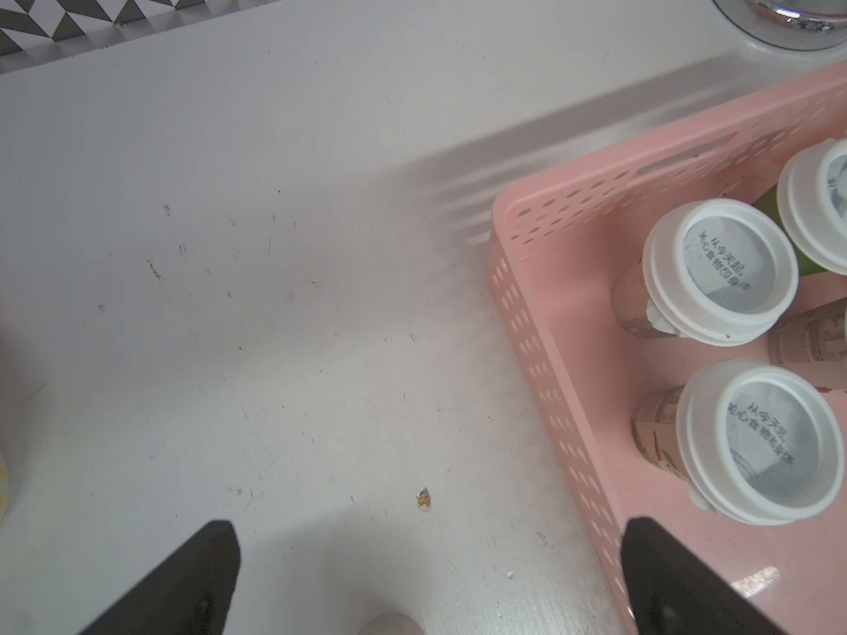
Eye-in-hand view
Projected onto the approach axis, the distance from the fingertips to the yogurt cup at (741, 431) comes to 3.2 inches.
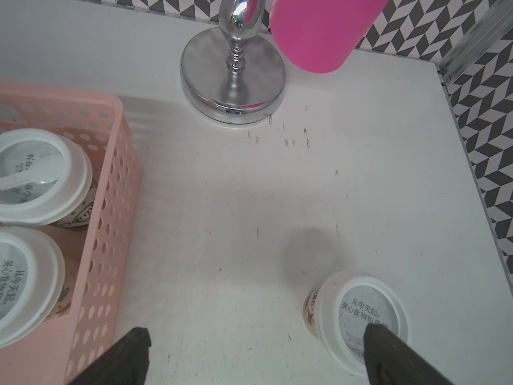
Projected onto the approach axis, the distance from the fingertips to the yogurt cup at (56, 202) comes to 3.3 inches.
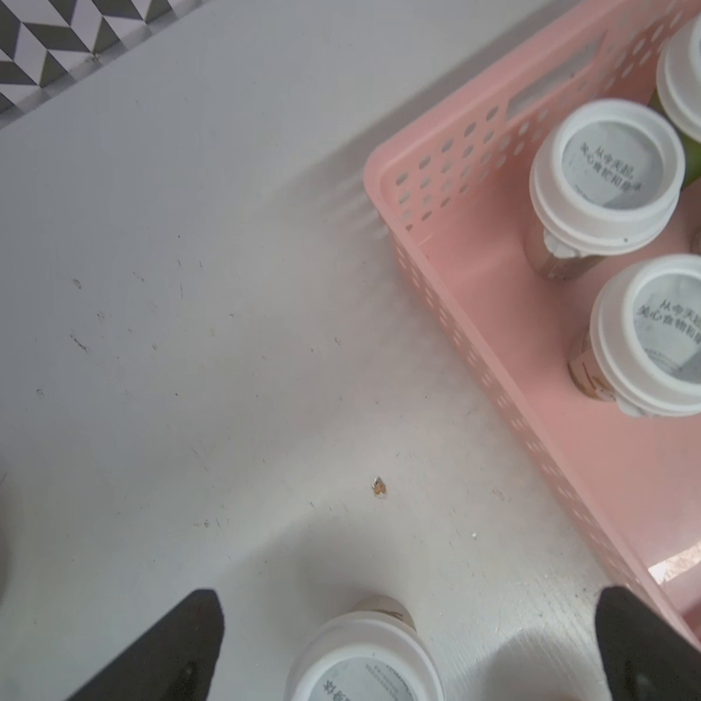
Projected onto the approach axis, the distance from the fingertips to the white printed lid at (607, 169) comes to 6.4 inches.
